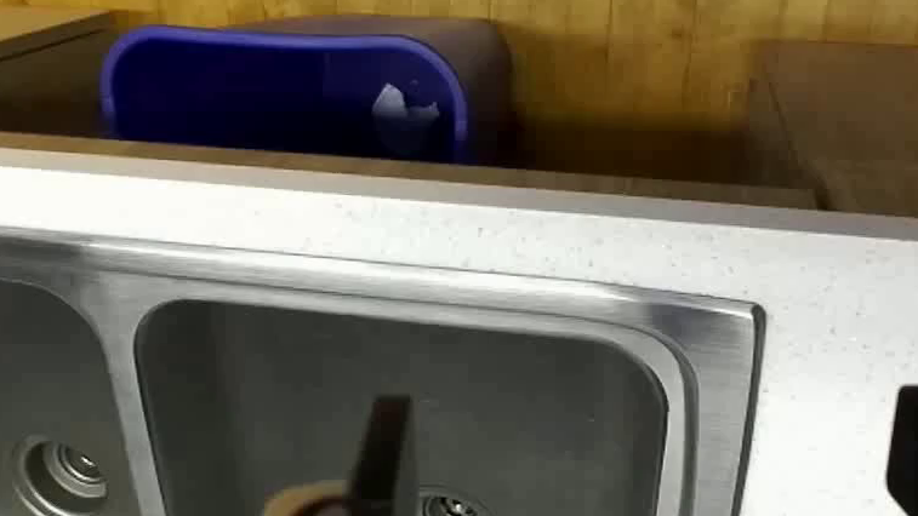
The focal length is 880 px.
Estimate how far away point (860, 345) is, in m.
0.487
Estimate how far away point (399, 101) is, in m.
1.117
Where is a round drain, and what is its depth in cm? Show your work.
Location: (60, 481)
Edges: (16, 478), (106, 493)
Span in the image = sqrt((106 - 16)**2 + (493 - 478)**2) = 91 px
Actual span ~ 8.5 cm
Depth = focal length * actual span / span in the image = 880 * 8.5 / 91 = 82.2 cm
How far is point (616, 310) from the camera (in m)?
0.506
